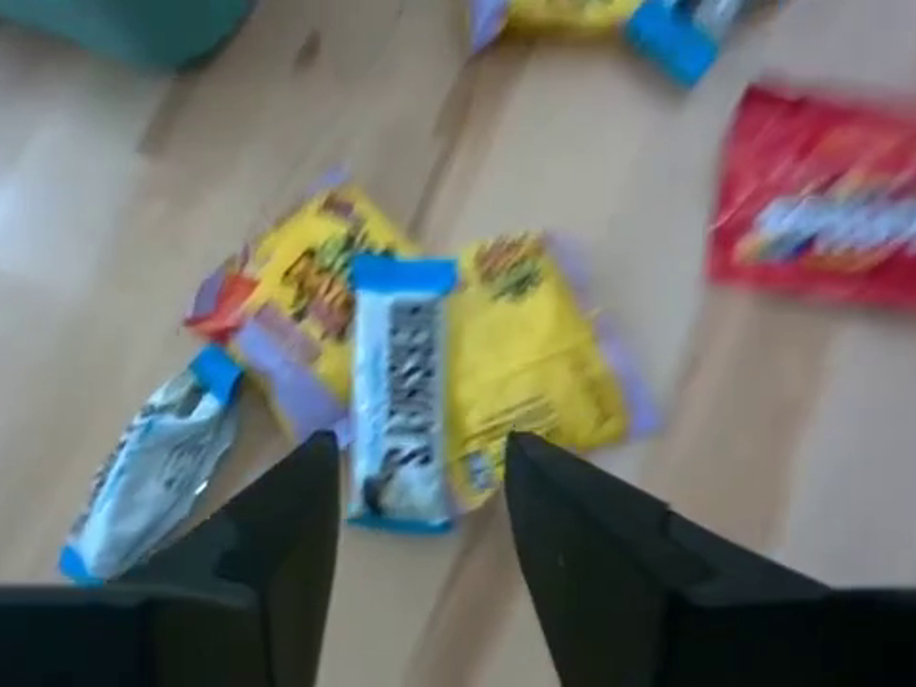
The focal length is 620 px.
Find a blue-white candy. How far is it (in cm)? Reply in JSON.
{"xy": [397, 415], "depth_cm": 18.9}
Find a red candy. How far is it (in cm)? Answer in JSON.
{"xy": [855, 197], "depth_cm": 19.8}
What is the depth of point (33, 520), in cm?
21.8
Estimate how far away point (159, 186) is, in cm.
24.2
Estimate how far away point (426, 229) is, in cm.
22.6
